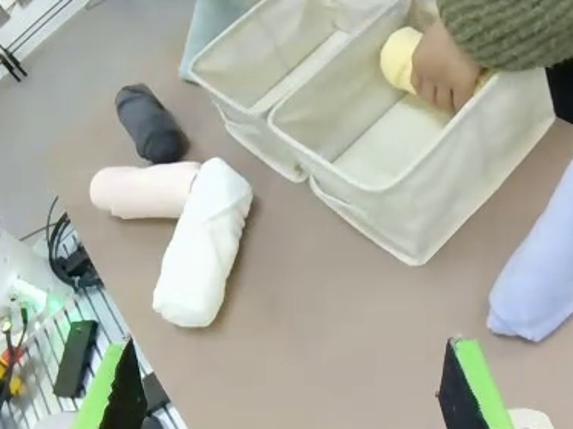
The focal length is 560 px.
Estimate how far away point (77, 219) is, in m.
0.960
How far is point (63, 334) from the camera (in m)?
1.008
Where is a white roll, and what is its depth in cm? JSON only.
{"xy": [189, 296], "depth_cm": 65.0}
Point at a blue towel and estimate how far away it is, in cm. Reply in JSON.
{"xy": [570, 247], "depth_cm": 46.0}
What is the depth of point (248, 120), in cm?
72.6
